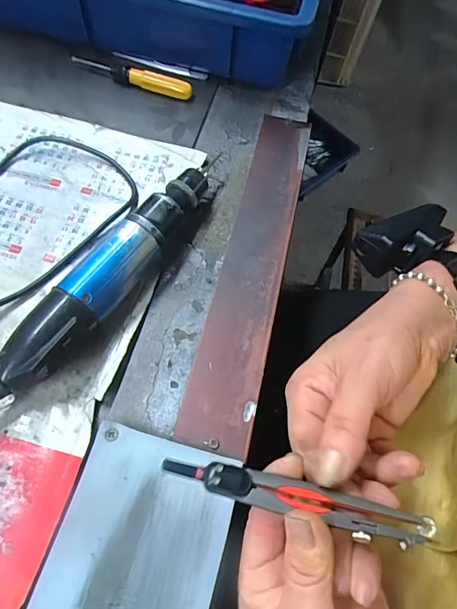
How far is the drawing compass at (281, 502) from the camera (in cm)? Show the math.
Edge pixels: (163, 460), (430, 540)
Actual size across the line of sight ≈ 13.3 cm
Apparent size = √((430 − 163)² + (540 − 460)²) = 279 px
Focal length ≈ 420 px
Depth = focal length × actual size ÷ apparent size = 420 × 13.3 ÷ 279 = 20.0 cm
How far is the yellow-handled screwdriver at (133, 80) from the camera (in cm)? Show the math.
Edge pixels: (70, 59), (193, 94)
Actual size across the line of sight ≈ 12.8 cm
Apparent size = √((193 − 70)² + (94 − 59)²) = 128 px
Depth = focal length × actual size ÷ apparent size = 420 × 12.8 ÷ 128 = 42.0 cm
